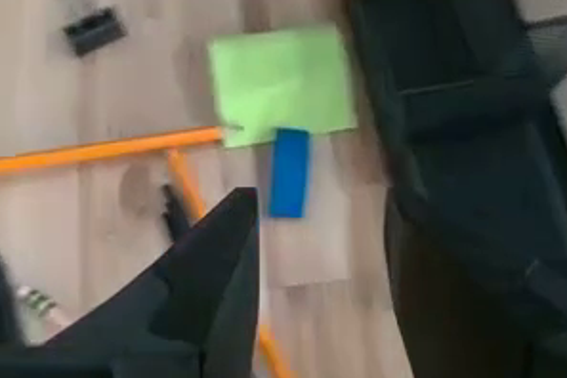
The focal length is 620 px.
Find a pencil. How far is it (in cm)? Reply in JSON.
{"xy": [109, 149], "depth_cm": 33.3}
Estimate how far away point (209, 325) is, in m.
0.061
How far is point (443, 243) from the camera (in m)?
0.080
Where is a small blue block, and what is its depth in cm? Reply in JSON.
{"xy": [291, 147], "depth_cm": 34.0}
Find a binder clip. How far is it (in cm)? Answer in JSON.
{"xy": [92, 29], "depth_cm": 36.7}
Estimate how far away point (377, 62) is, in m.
0.326
